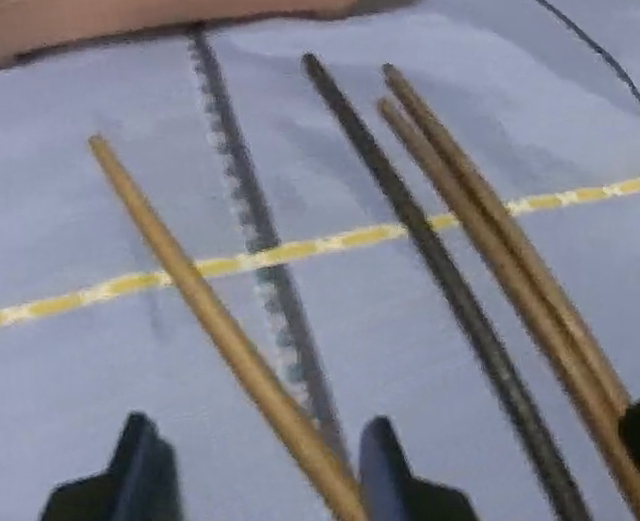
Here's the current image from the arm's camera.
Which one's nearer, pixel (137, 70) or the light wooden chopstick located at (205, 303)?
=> the light wooden chopstick located at (205, 303)
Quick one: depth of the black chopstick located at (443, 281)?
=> about 158 millimeters
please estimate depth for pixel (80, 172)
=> about 167 millimeters
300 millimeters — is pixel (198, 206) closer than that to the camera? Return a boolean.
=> true
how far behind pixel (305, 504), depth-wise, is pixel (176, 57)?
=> about 79 millimeters
